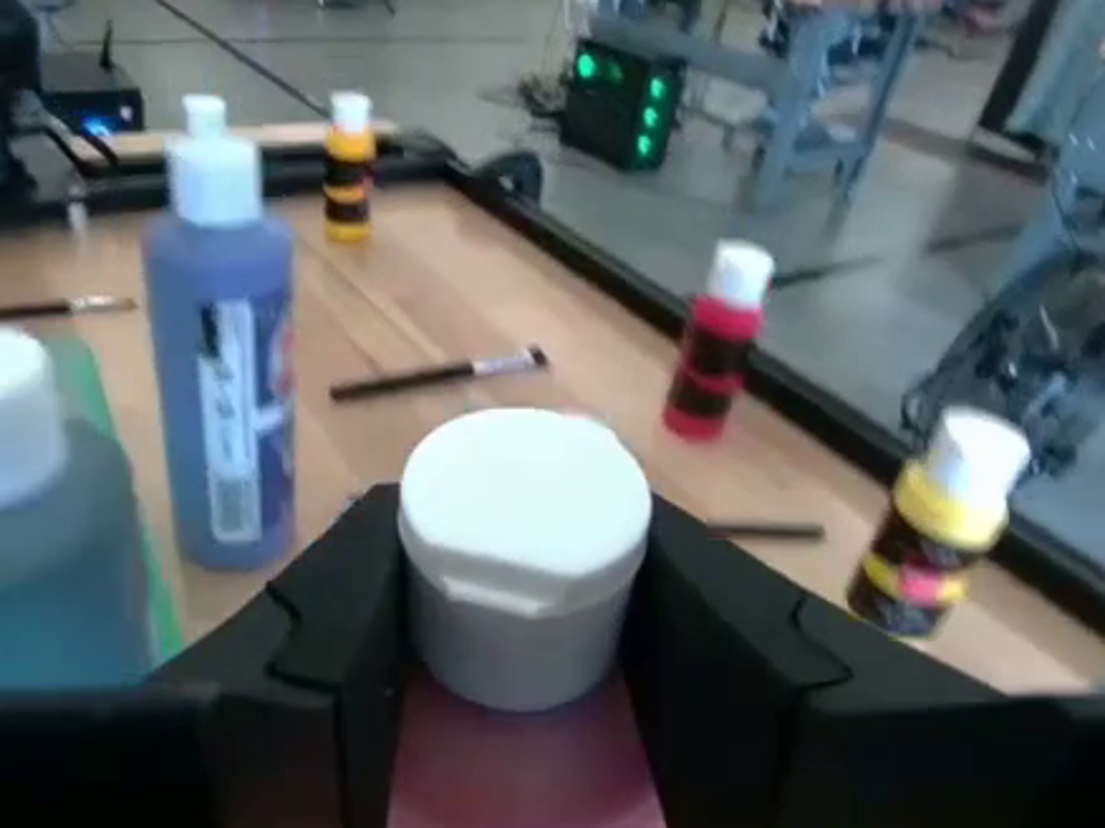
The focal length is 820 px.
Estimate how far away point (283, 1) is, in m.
5.787
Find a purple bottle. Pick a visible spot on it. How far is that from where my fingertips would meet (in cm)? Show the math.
Where the fingertips would meet: pixel (519, 521), depth ≈ 10.9 cm
Purple bottle: pixel (218, 248), depth ≈ 25.4 cm
Forward = object depth − fingertip depth = 25.4 − 10.9 = 14.5 cm
Right of the fingertips ≈ -7.9 cm
Down from the fingertips ≈ -6.0 cm
Distance = √(forward² + right² + down²) = √(14.5² + (-7.9)² + (-6.0)²) = 17.6 cm
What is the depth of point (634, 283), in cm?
55.3
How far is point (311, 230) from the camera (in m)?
0.613
